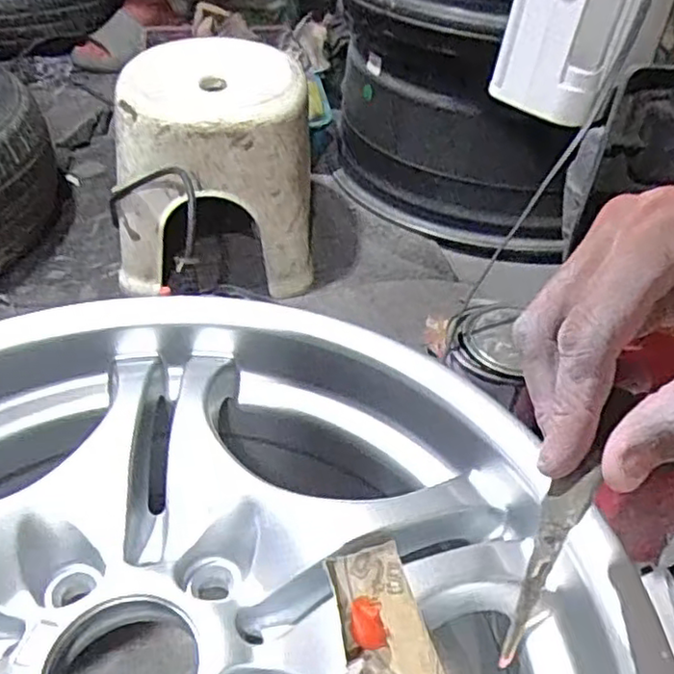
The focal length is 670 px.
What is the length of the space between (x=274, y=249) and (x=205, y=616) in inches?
20.75

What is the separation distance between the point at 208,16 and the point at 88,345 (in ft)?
3.253

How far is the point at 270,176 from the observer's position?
2.413 ft

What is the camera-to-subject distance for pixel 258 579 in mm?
333

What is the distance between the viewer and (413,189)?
0.940m

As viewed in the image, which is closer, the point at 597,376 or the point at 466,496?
the point at 597,376

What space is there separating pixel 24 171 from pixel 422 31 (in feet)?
1.626

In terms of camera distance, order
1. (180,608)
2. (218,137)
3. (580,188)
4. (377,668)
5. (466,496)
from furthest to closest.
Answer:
(580,188) > (218,137) > (466,496) > (180,608) > (377,668)

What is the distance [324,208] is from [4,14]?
29.80 inches

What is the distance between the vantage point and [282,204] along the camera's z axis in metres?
0.761

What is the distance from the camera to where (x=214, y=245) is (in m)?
0.880

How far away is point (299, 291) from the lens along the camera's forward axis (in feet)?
2.732

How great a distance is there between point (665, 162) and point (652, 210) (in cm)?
39.7

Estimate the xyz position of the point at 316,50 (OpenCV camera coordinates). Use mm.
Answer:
(-35, -479, 1117)

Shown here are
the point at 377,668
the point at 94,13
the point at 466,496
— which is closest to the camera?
the point at 377,668

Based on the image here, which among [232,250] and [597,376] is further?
[232,250]

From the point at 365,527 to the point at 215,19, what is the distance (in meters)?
1.144

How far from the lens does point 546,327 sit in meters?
0.244

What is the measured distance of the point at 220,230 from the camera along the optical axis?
2.906ft

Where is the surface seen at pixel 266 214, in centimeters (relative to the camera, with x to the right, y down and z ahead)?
(-8.1, -14.0, 76.0)

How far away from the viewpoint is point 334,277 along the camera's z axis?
86.3 cm

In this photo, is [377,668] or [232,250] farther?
[232,250]

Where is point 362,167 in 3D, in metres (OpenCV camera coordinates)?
(0.037, -0.246, 0.966)
